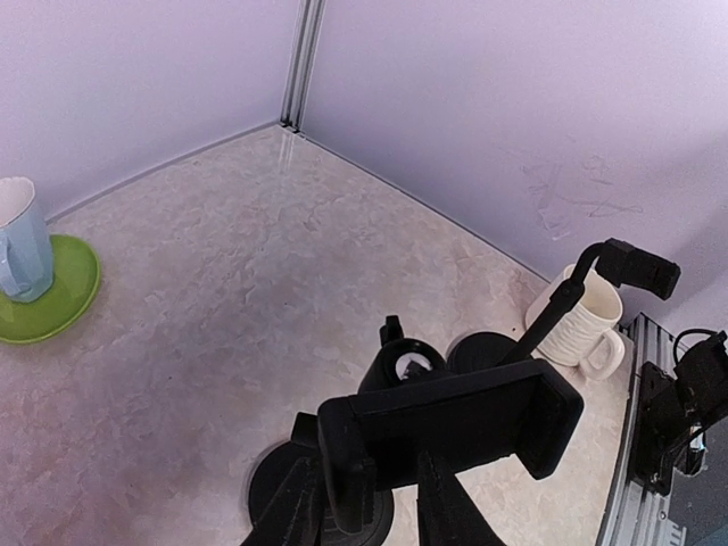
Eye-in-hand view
1. Gripper needs to go left or right to reach the green saucer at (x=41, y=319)?
left
2. Check the distance from my fingertips to the blue cup. [meters] Leave out the unit.
0.364
3. How far should I advance the hand so its fingertips are level with the green saucer? [meters] Leave out the unit.
0.195
